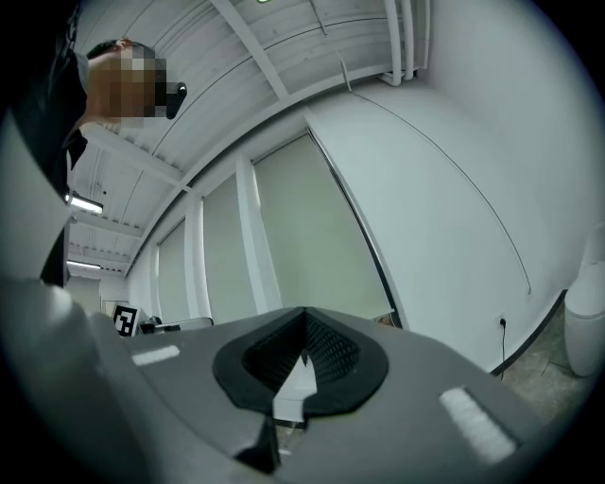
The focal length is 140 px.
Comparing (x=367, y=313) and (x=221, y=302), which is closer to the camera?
(x=367, y=313)

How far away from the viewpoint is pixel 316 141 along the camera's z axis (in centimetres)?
117.7

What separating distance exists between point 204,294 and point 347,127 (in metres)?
1.905

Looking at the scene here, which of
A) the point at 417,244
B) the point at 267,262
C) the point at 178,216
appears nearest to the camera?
the point at 417,244

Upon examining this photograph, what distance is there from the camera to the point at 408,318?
0.550 metres

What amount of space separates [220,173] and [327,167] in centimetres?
119.9

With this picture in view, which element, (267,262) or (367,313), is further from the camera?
(267,262)

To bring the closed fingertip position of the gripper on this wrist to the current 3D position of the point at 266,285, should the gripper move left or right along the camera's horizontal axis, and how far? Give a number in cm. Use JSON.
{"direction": "left", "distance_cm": 26.3}

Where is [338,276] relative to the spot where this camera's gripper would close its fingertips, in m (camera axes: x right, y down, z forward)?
(0.210, 0.175, 0.783)

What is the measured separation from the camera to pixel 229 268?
1.151 m

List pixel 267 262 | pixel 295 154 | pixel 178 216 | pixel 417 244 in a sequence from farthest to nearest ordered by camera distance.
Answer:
pixel 178 216, pixel 295 154, pixel 267 262, pixel 417 244

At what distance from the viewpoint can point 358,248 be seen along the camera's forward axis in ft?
2.899

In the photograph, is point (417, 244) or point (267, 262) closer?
point (417, 244)

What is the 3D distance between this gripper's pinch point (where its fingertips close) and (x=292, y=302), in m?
0.933

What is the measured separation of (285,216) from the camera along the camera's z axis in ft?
3.653

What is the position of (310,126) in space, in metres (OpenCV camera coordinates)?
(0.028, -0.985, 1.031)

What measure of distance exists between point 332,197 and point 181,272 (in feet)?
6.632

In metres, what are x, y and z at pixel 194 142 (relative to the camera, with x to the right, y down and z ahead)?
(-1.237, -1.083, 1.135)

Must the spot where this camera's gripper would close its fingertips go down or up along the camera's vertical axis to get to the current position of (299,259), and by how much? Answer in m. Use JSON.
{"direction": "down", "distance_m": 0.078}

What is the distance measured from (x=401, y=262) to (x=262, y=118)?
5.272 ft

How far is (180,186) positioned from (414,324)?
252.0 centimetres

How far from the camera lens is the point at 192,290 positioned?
1109 mm

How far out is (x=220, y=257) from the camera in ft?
3.991

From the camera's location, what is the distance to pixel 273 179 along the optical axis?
1.246m

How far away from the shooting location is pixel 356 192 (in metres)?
0.764

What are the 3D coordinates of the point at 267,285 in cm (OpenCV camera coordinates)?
(-26.5, 29.1, 90.1)

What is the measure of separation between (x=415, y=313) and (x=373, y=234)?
443 mm
